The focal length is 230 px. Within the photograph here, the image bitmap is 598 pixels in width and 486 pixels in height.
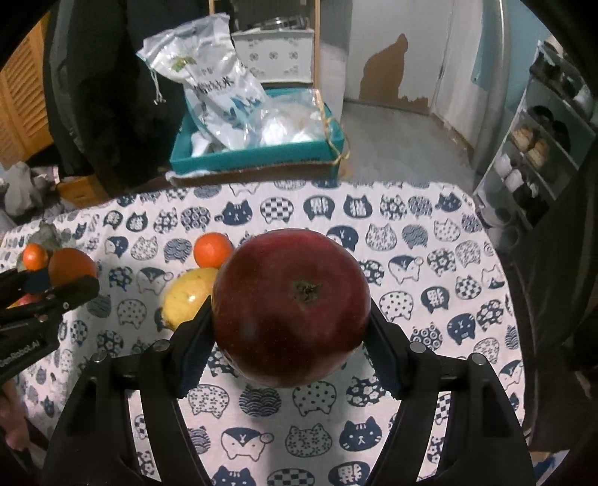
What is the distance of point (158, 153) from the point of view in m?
0.618

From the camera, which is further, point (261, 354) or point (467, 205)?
point (467, 205)

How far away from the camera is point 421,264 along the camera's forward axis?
0.251m

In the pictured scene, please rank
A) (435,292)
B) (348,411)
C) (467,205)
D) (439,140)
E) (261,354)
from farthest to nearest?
(439,140) > (467,205) > (435,292) > (348,411) > (261,354)

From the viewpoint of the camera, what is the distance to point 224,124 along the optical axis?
0.439 meters

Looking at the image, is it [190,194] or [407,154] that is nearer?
[190,194]

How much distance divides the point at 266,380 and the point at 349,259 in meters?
0.058

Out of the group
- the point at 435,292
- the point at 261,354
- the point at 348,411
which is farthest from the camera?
the point at 435,292

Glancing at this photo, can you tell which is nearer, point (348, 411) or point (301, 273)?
point (301, 273)

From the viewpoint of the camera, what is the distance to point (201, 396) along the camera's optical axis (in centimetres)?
17.9

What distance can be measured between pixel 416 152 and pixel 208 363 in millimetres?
1264

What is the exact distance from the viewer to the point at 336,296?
7.5 centimetres

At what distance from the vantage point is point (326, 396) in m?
0.182

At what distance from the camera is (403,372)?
62mm

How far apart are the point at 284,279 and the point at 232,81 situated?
55.3cm

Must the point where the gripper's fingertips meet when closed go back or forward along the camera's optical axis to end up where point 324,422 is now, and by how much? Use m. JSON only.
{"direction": "forward", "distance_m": 0.036}

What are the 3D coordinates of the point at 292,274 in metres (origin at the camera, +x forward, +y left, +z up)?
(0.076, -0.001, -0.011)

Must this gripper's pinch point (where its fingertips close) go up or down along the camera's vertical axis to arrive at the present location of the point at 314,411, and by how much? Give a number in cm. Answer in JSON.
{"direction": "down", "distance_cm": 12.3}

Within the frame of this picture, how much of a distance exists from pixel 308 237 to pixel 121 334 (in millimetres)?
257

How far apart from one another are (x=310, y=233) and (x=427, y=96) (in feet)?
5.987

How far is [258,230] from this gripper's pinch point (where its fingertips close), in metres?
0.164

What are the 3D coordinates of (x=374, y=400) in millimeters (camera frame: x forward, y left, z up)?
(175, -84, -156)

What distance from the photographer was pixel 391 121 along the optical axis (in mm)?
1207

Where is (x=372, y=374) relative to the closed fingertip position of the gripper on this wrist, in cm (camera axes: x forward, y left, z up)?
(6.3, -8.2, -9.5)

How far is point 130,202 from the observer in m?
0.291

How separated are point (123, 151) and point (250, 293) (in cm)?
65.1

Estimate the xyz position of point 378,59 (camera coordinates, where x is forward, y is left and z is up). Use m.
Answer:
(1.032, -0.566, 1.151)
